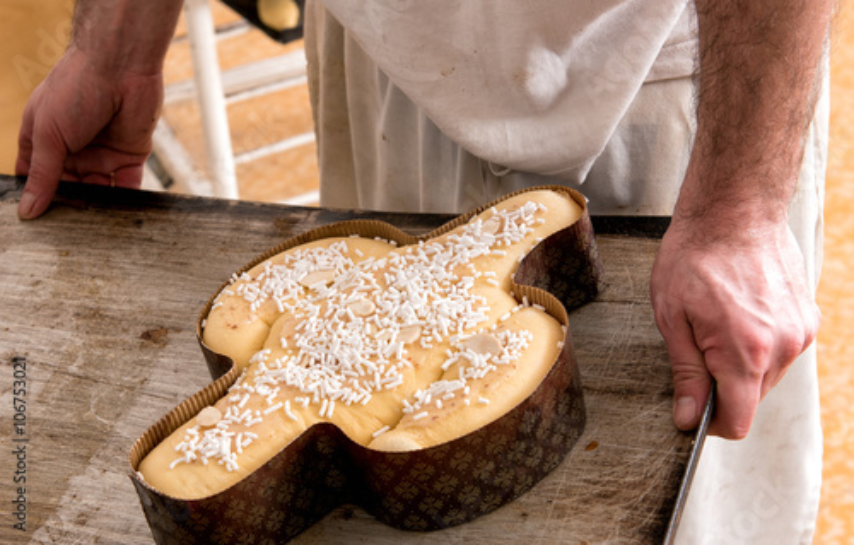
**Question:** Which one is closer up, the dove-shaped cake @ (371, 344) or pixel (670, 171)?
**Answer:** Should be the dove-shaped cake @ (371, 344).

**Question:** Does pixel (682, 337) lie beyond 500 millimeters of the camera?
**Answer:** yep

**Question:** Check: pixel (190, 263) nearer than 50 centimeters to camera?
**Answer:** nope

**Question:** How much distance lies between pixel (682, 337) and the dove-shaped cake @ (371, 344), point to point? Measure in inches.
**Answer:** The distance is about 7.0 inches.

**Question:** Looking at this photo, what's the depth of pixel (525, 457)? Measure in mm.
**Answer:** Around 793 millimeters.

